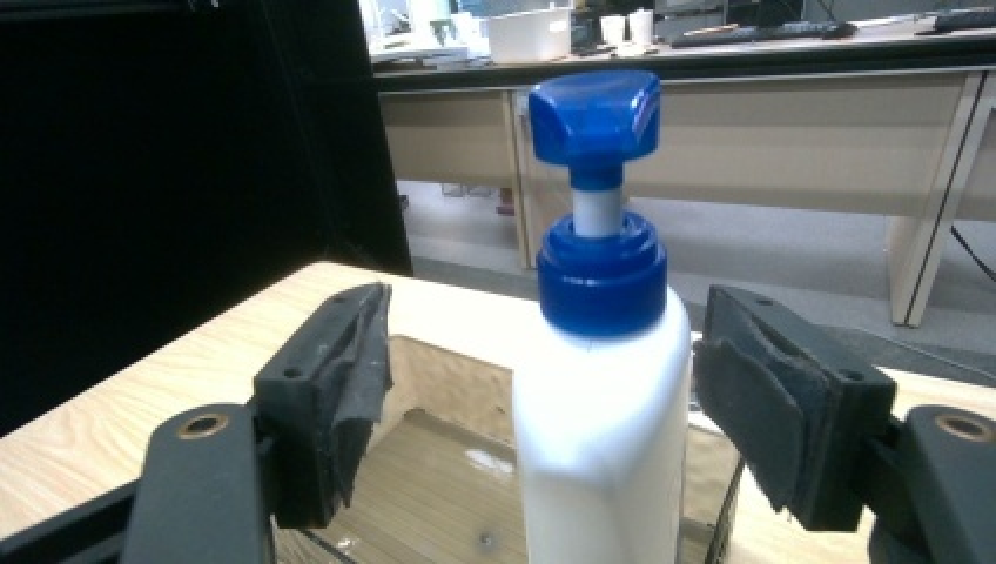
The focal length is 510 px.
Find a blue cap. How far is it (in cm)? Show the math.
Position in the image: (593, 109)
Edges: (534, 130), (658, 130)
Span in pixels = 658 - 534 = 124 px
True span: about 2.7 cm
Depth = focal length * true span / span in pixels = 510 * 2.7 / 124 = 11.1 cm
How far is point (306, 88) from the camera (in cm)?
140.8
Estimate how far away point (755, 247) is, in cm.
189.1
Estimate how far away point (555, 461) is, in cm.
12.3
